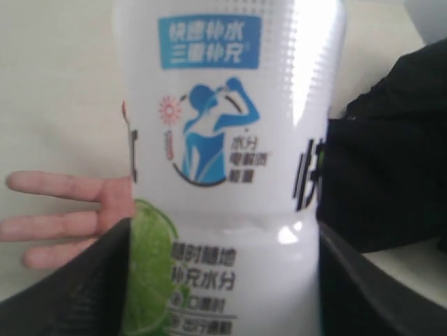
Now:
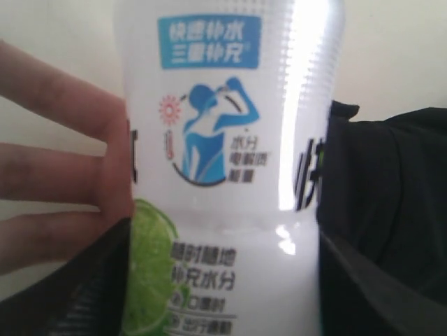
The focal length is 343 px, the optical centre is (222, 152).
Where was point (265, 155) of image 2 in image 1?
moved
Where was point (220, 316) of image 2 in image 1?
moved
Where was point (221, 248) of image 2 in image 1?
moved
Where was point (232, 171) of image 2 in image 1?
moved
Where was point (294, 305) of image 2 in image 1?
moved
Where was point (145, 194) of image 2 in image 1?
moved
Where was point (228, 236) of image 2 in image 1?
moved
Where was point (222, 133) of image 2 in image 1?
moved
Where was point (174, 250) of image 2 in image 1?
moved
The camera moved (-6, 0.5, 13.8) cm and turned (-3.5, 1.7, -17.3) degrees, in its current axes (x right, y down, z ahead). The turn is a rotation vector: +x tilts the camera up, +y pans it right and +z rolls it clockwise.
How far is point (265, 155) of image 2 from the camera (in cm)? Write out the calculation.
In image 1: it moved, so can't triangulate
Depth by eye ≈ 7.8 cm
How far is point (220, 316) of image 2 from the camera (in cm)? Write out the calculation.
In image 1: it moved, so can't triangulate
Depth by eye ≈ 7.7 cm
